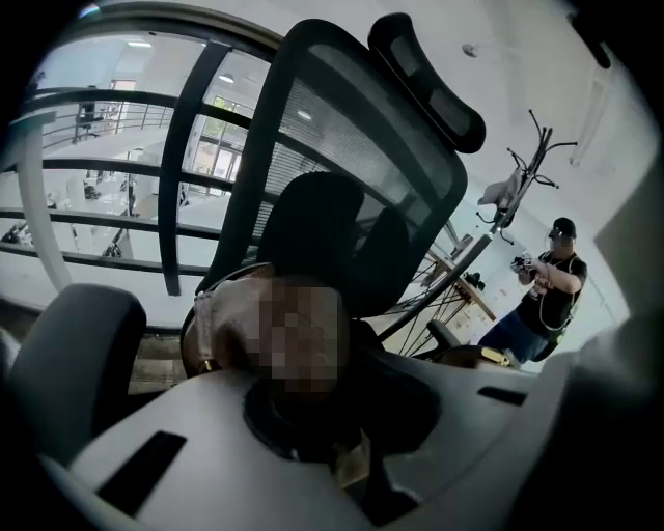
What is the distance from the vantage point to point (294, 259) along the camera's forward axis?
0.251 meters

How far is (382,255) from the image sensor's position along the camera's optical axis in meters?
0.328

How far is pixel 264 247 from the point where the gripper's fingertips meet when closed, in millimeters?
172

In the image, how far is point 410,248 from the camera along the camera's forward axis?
1.153 ft

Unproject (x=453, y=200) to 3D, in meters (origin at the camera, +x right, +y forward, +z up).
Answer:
(0.329, 0.346, 0.175)

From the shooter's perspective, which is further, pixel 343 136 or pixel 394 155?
pixel 394 155

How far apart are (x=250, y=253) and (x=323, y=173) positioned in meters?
0.156

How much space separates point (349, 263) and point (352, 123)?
9.56 inches

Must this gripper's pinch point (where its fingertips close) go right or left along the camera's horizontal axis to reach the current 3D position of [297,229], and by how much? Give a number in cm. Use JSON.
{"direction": "left", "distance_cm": 6.2}

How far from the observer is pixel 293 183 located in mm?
196

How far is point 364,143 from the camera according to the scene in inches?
8.33

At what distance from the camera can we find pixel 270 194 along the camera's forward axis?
0.189m

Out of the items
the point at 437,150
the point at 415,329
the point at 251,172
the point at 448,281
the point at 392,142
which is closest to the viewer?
the point at 251,172

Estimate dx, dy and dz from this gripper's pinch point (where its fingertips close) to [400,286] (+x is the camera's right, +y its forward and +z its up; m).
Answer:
(0.175, 0.290, -0.006)

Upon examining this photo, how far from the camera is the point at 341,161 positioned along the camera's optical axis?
0.211m

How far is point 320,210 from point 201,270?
0.649 meters

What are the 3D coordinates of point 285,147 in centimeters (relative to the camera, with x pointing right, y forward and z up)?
(-6.1, 17.2, 15.3)

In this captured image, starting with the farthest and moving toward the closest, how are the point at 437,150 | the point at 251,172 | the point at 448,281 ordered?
the point at 448,281, the point at 437,150, the point at 251,172

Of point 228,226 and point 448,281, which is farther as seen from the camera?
point 448,281

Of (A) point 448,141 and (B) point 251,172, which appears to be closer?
(B) point 251,172

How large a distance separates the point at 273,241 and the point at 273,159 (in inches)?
4.42

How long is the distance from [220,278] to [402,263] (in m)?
0.370

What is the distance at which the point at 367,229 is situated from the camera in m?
0.284

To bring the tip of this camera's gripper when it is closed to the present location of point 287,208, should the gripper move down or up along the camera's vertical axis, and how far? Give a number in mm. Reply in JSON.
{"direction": "up", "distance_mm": 132}

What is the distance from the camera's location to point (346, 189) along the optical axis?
9.17 inches

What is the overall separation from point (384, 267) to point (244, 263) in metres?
0.282

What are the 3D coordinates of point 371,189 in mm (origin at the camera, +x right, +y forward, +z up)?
(67, 251, 131)
